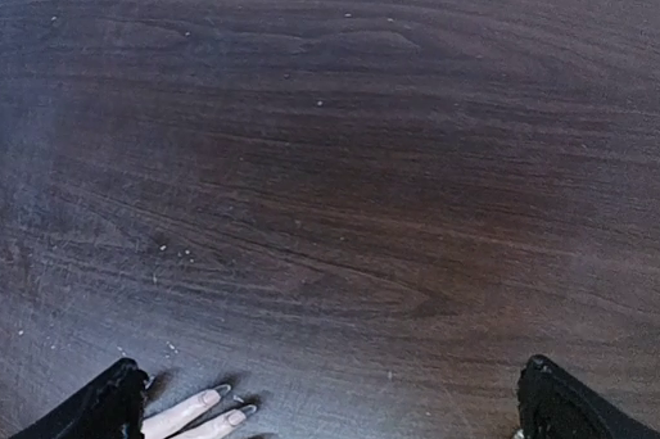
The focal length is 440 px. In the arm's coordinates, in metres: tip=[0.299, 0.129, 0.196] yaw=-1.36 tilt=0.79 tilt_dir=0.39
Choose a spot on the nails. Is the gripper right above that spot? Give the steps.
Nails: pixel (221, 390)
Going straight down, the gripper lands at: (384, 341)
Error right in the picture ~ -0.113 m
Error up in the picture ~ -0.037 m
Picture right, in the arm's axes = (cos(yaw), sin(yaw)) = (cos(-1.36), sin(-1.36)) = (0.209, -0.978)
Picture up, in the arm's axes = (-sin(yaw), cos(yaw)) = (0.978, 0.209)
Move = error right * picture right + error up * picture up = -0.113 * (0.209, -0.978) + (-0.037) * (0.978, 0.209) = (-0.060, 0.103) m
Goal = tip + move = (0.299, 0.129) + (-0.060, 0.103) = (0.239, 0.232) m
Distance to move = sqrt((-0.060)**2 + 0.103**2) = 0.119 m
Lined up (within 0.02 m)? 0.119 >= 0.02, so no
